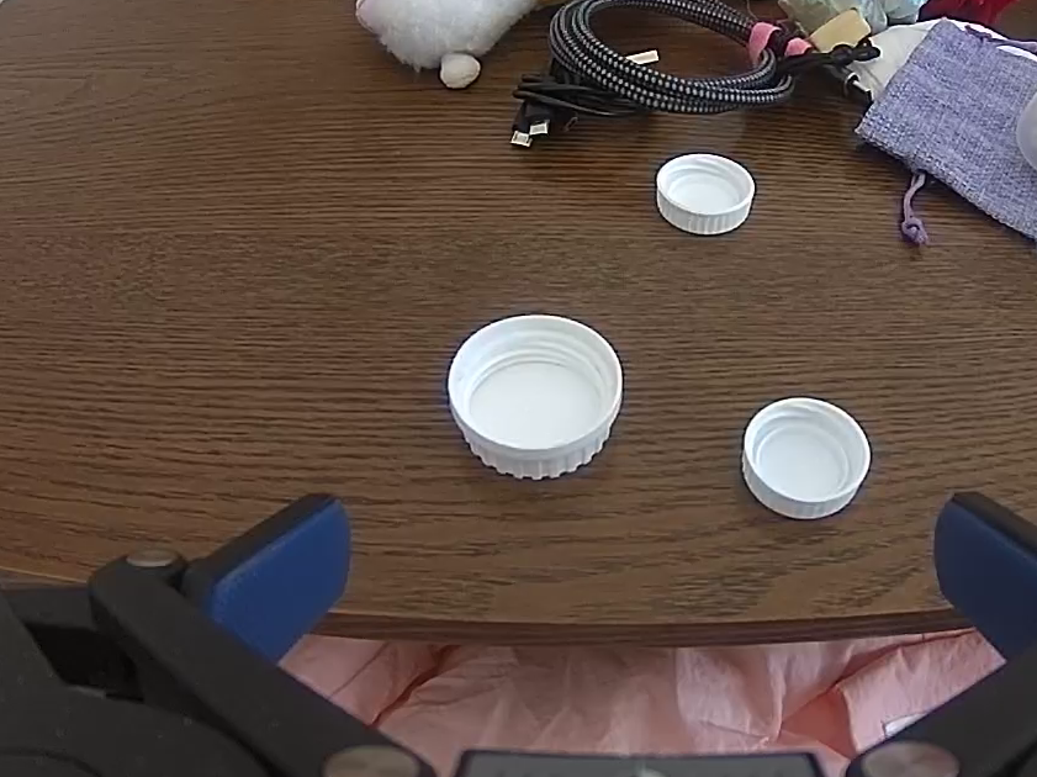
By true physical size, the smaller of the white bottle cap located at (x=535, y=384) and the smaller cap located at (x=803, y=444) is the smaller cap.
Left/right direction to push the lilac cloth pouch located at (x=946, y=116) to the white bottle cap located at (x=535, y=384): left.
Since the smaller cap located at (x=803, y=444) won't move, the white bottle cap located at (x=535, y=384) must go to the right in the image to meet it.
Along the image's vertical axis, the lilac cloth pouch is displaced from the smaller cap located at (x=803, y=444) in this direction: up.
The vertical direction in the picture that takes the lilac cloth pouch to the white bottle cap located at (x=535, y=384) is down.
